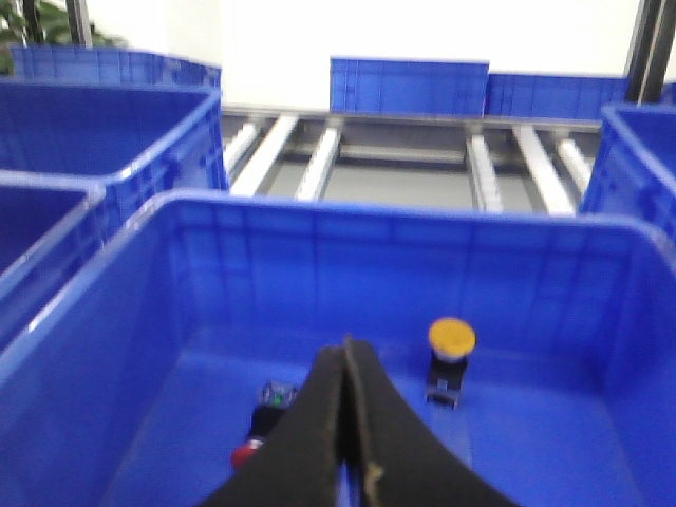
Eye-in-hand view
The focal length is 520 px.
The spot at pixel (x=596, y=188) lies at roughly 68.8 cm from the camera.
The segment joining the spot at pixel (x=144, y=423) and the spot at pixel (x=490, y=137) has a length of 88.1 cm.
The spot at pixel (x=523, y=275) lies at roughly 46.5 cm from the camera.
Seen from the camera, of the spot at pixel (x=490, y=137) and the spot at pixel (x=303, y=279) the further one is the spot at pixel (x=490, y=137).
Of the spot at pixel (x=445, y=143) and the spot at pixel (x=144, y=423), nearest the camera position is the spot at pixel (x=144, y=423).
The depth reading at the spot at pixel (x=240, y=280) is 51.3 cm.
